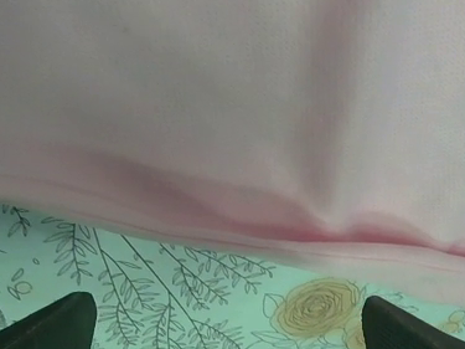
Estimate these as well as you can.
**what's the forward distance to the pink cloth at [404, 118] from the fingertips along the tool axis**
Along the tool axis, the pink cloth at [404, 118] sits beyond the tool tip by 51mm.

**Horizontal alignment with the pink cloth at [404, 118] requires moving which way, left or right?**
In this image, the pink cloth at [404, 118] sits on the gripper's right.

